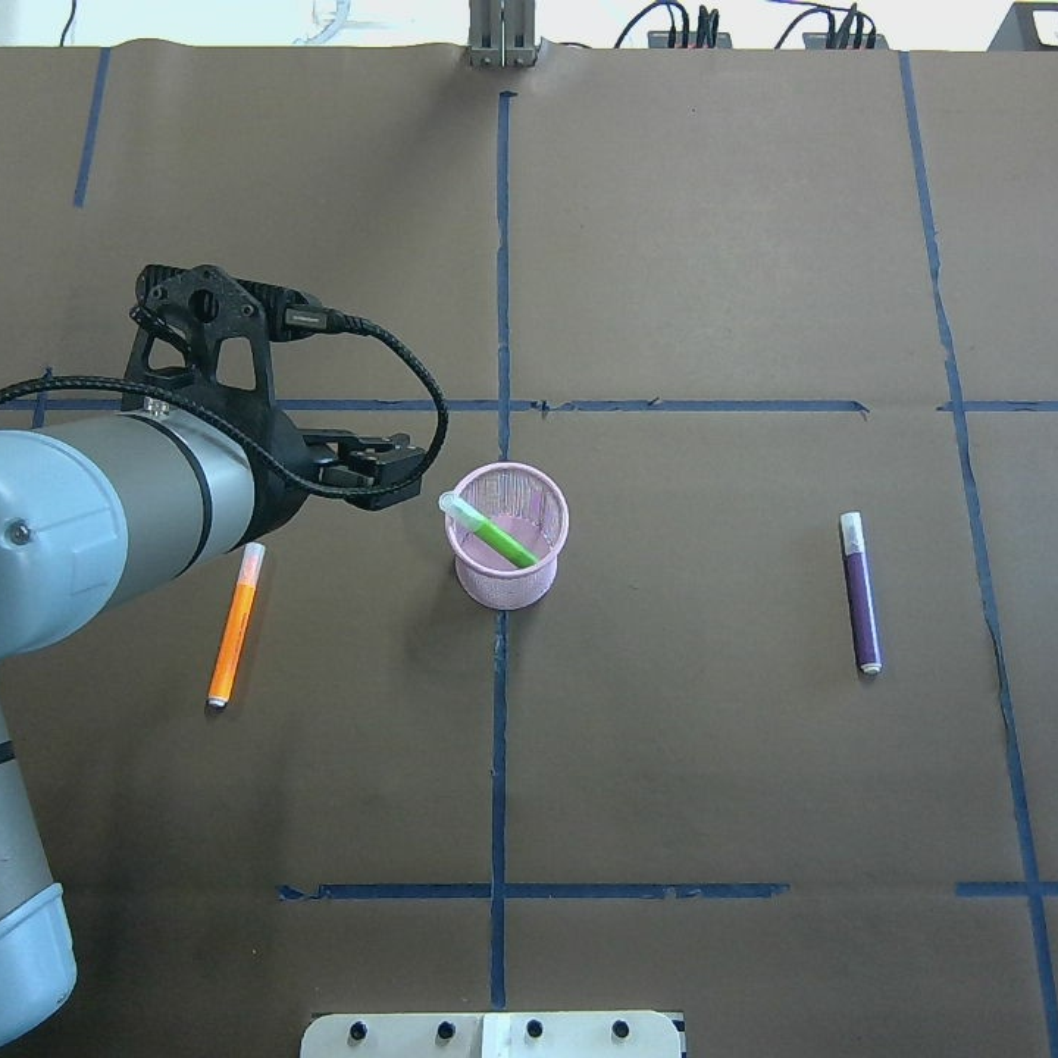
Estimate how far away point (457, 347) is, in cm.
92.0
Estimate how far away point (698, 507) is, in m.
0.862
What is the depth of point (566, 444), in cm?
88.4
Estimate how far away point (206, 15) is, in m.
1.192
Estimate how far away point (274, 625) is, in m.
0.828
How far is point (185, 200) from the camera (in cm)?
97.0
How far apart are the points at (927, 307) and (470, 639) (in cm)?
51.6
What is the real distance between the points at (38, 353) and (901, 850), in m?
0.825
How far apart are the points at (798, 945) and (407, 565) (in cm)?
41.4
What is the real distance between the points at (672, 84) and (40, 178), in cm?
62.0
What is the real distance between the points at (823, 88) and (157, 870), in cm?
93.2
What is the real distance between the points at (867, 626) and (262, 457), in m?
0.539
